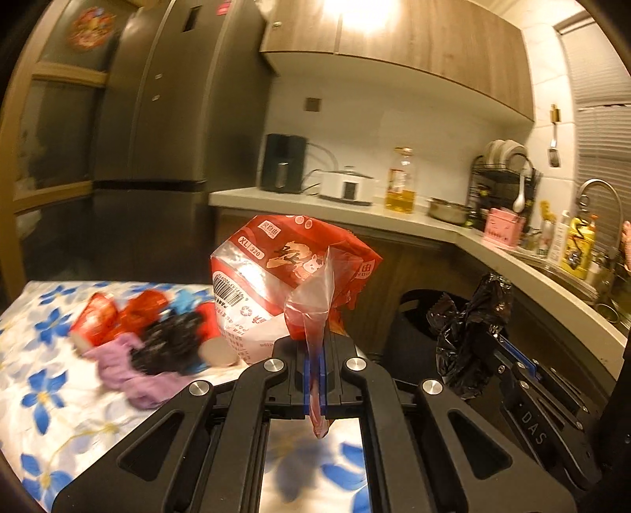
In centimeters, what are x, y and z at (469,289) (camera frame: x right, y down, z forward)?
(53.6, 10.6, 71.1)

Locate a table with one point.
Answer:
(47, 399)

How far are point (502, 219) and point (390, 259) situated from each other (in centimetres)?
49.2

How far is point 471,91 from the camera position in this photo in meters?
0.814

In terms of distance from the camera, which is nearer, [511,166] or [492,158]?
[511,166]

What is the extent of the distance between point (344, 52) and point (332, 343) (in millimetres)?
1228

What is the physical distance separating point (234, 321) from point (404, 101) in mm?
1533

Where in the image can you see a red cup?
(93, 322)

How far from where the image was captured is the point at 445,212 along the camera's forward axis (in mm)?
1122

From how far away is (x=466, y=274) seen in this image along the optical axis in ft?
2.441

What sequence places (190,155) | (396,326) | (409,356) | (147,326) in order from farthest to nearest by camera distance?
(190,155)
(396,326)
(409,356)
(147,326)

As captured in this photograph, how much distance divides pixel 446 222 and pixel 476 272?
1.724ft

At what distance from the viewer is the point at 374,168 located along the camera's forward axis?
130.4 centimetres

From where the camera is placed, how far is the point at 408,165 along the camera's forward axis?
3.564ft

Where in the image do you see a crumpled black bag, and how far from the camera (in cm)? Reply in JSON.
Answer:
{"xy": [172, 347], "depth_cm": 21.9}

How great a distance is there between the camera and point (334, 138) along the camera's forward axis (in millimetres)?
1277

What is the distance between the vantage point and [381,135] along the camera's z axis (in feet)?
4.085

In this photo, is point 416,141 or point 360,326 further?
point 416,141

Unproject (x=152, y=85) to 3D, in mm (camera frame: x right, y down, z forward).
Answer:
(-647, -689, 625)

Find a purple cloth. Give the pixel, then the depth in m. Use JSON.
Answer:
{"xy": [134, 381], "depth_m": 0.178}

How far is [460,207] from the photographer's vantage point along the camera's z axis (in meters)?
1.082
